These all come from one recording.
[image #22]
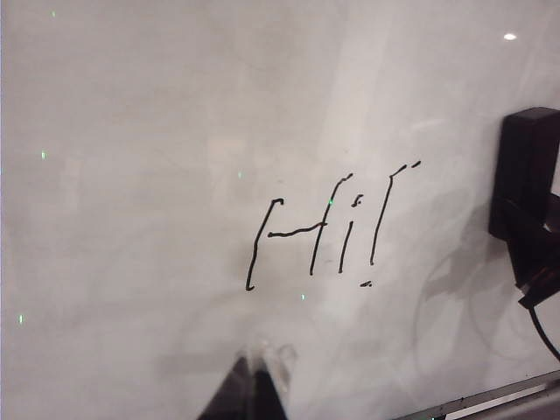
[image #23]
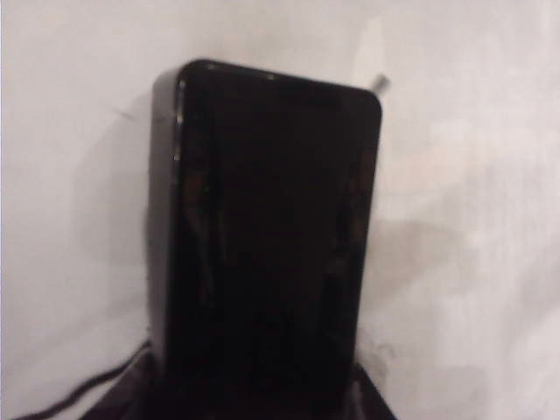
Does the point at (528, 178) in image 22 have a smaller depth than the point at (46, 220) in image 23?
No
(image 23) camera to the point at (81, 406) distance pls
9.9 cm
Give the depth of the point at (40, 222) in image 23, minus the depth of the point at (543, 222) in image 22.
-25.8 cm
